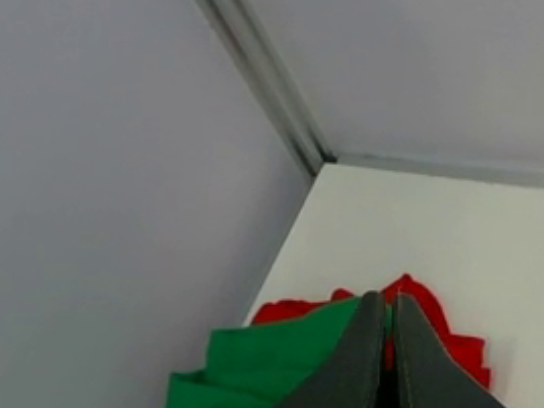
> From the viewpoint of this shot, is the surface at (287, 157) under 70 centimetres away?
No
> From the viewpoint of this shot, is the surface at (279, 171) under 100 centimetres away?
Yes
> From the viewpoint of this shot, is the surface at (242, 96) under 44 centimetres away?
No
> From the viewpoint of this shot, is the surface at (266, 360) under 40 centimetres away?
No
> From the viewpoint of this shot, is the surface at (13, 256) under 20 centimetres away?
No
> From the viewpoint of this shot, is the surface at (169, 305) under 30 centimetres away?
No
